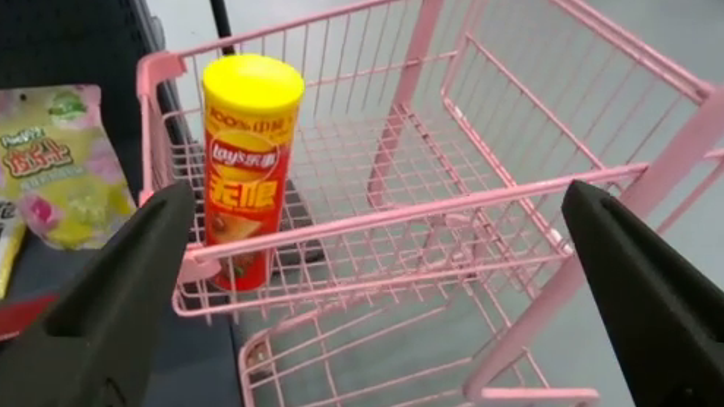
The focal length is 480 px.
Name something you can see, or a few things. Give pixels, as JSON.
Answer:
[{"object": "cart", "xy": [459, 229]}]

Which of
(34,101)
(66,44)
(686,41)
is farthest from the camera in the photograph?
(686,41)

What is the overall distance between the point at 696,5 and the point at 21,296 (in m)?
2.69

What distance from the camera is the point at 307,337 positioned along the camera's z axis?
3.385 ft

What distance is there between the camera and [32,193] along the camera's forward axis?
55.0 cm

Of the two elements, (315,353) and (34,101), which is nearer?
(34,101)

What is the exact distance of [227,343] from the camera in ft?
3.02

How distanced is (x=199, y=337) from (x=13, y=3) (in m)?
0.62

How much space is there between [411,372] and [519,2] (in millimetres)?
1858

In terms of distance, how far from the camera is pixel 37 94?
513 mm

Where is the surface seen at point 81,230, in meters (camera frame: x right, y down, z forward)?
(-0.350, 0.034, 0.583)

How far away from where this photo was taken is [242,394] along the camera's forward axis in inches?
34.12

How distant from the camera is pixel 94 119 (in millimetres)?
514

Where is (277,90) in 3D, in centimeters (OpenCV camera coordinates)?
(-5.7, -7.5, 32.2)

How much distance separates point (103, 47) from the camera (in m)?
0.66

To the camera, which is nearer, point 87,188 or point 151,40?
point 87,188

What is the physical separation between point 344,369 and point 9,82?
769mm

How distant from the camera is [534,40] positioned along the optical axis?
2.01 m
